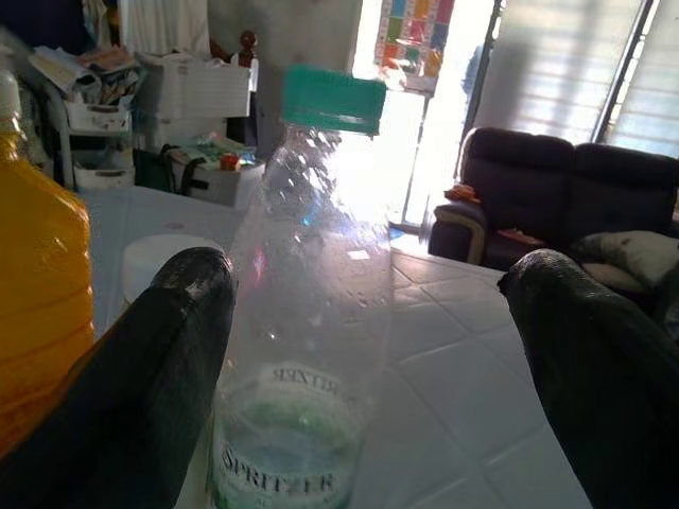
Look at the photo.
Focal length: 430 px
Q: What's the distance to the spot at pixel (172, 291) from the camera position? (in centimeters)
A: The depth is 7.5 cm.
Q: the spot at pixel (564, 428) further from lens than the spot at pixel (334, 437)
Write 1 for yes and 0 for no.
A: 0
Q: For the spot at pixel (335, 493) and the spot at pixel (430, 400), which is farther from the camera?
A: The more distant is the spot at pixel (430, 400).
Q: How far is the spot at pixel (453, 349) from the spot at pixel (30, 366)? (in centimeters)
A: Estimated: 34.1 cm.
